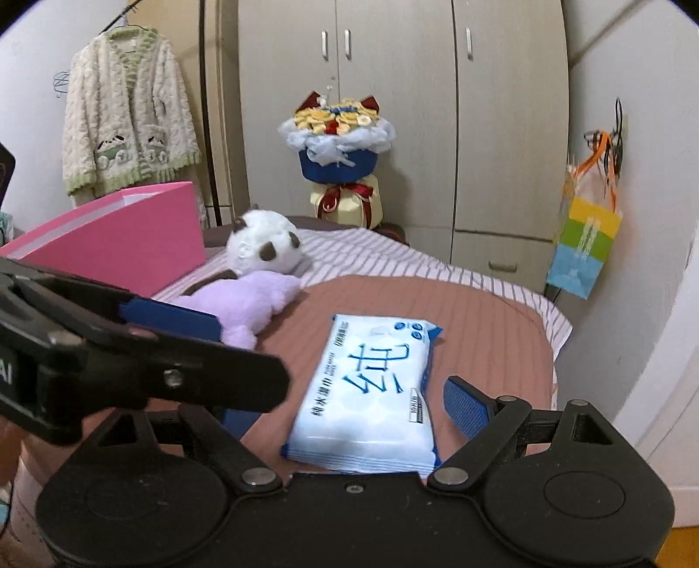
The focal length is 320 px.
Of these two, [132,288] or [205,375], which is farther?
[132,288]

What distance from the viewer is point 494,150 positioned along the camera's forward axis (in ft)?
2.658

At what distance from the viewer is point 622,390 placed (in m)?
0.402

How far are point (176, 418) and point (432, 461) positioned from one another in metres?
0.122

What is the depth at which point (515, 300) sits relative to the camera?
0.316m

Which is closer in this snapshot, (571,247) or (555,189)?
(571,247)

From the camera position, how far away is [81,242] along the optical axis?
0.740 ft

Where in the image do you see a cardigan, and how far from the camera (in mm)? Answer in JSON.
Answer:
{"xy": [127, 109], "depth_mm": 770}

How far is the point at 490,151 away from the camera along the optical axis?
0.816 meters

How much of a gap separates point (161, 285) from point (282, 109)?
830 millimetres

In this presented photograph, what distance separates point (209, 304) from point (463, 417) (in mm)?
212

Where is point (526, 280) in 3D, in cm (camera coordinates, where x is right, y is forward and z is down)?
(58.0, 98.7, -9.8)

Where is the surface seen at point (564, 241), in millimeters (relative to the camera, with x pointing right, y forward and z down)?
(399, 517, -129)

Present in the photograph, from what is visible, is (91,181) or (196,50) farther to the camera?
(196,50)

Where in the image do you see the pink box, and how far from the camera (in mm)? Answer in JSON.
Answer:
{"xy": [122, 244], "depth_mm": 273}

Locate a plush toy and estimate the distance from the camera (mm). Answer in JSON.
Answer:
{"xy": [245, 301], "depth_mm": 248}

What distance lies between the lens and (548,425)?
78 millimetres

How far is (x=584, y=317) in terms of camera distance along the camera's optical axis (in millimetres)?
631

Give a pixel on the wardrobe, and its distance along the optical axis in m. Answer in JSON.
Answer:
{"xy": [393, 88], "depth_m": 0.788}

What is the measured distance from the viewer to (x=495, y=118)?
75.8cm

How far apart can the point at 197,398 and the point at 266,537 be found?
0.146 feet

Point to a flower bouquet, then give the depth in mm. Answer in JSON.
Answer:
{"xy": [336, 144], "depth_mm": 668}
